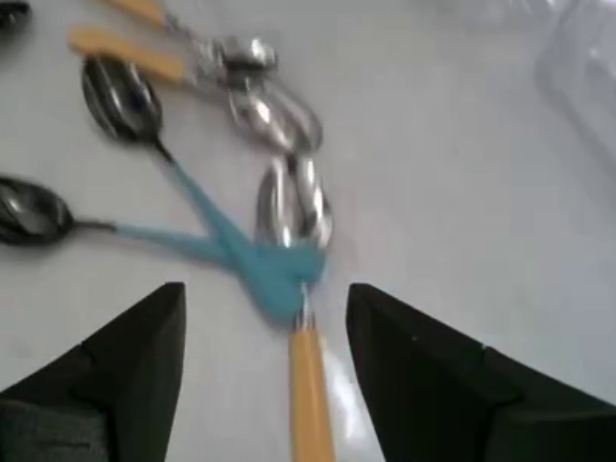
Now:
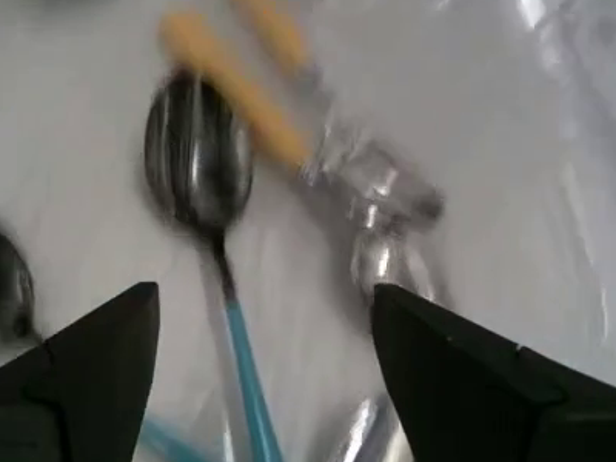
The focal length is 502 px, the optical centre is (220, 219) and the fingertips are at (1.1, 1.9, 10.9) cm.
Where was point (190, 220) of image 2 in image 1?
[130, 135]
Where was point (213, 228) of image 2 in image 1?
[149, 135]
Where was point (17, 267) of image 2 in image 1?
[51, 195]
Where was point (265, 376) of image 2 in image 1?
[209, 191]
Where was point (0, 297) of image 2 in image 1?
[51, 212]
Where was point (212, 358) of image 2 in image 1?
[176, 198]
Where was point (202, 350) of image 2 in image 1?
[169, 196]
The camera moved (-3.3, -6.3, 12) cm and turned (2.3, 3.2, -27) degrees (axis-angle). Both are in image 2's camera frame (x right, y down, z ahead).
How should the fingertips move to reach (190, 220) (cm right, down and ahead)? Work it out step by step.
Same point in image 1: (130, 135)
Lens distortion: small
Without the rotation = (130, 135) rotated by (-2.3, -3.2, 27) degrees = (146, 116)
Parallax in y = 116 - 220 = -104 px
Pixels from centre = 116 - 219 = -103 px
Depth = (focal length · move down - pixels from centre · move ahead) / parallax = (502 · (-6.3) - (-103) · 12) / (-104) = (-3162.6 - (-1236)) / (-104) = -1926.6 / (-104) = 18.5 cm
Right of the camera = (x - centre x) · depth / focal length = (190 - 220) · 18.5 / 502 = -1.1 cm
Down from the camera = (y - centre y) · depth / focal length = (220 - 219) · 18.5 / 502 = 0.0 cm
From the fingertips = (right, down, depth) - fingertips = (-1.1, 0.0, 18.5) - (1.1, 1.9, 10.9) = (-2.2, -1.9, 7.6) cm
Between the fingers? no
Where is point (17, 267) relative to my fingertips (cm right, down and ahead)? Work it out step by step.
Same point in image 1: (51, 195)
Lens distortion: small
Without the rotation = (51, 195) rotated by (-2.3, -3.2, 27) degrees = (46, 132)
Parallax in y = 132 - 267 = -135 px
Pixels from centre = 132 - 219 = -87 px
Depth = (focal length · move down - pixels from centre · move ahead) / parallax = (502 · (-6.3) - (-87) · 12) / (-135) = (-3162.6 - (-1044)) / (-135) = -2118.6 / (-135) = 15.7 cm
Right of the camera = (x - centre x) · depth / focal length = (17 - 220) · 15.7 / 502 = -6.3 cm
Down from the camera = (y - centre y) · depth / focal length = (267 - 219) · 15.7 / 502 = 1.5 cm
From the fingertips = (right, down, depth) - fingertips = (-6.3, 1.5, 15.7) - (1.1, 1.9, 10.9) = (-7.4, -0.4, 4.8) cm
Between the fingers? no
